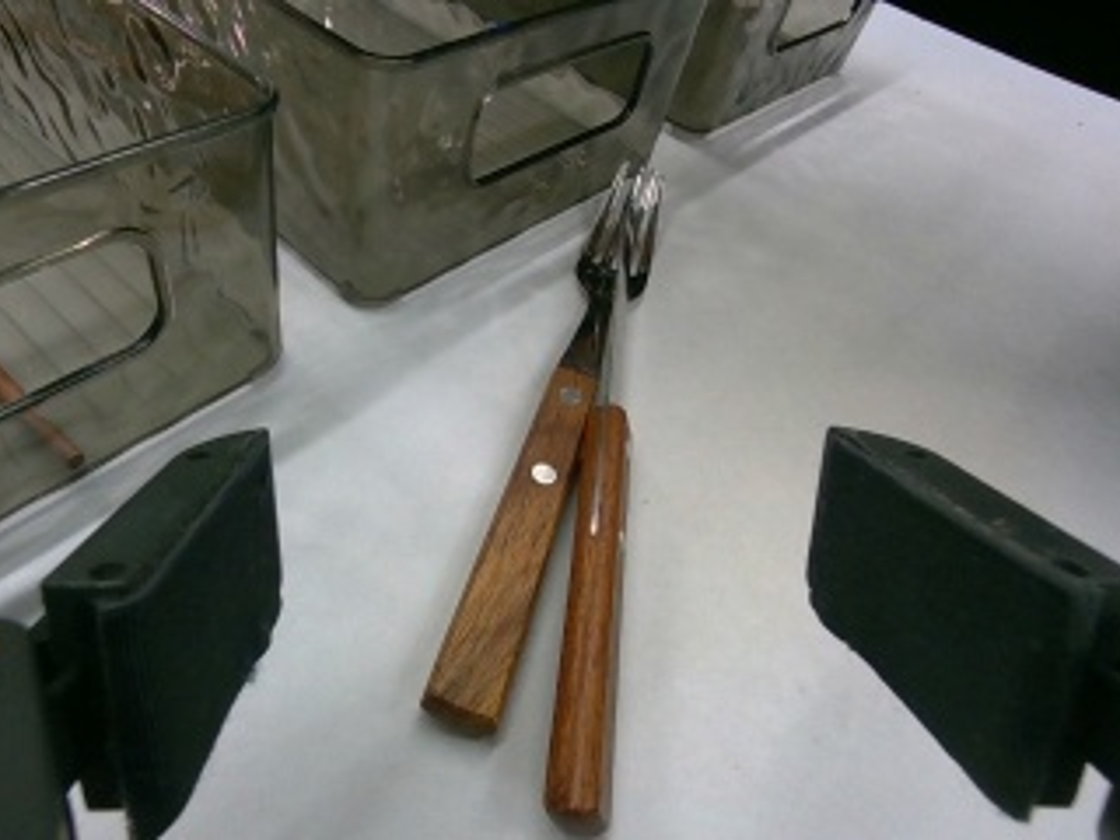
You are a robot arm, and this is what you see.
(1) Width of the handle at pixel (474, 673) please.
Solution: approx. 1.4 centimeters
(2) Estimate the camera's range to the handle at pixel (474, 673).
Solution: approx. 15.2 centimeters
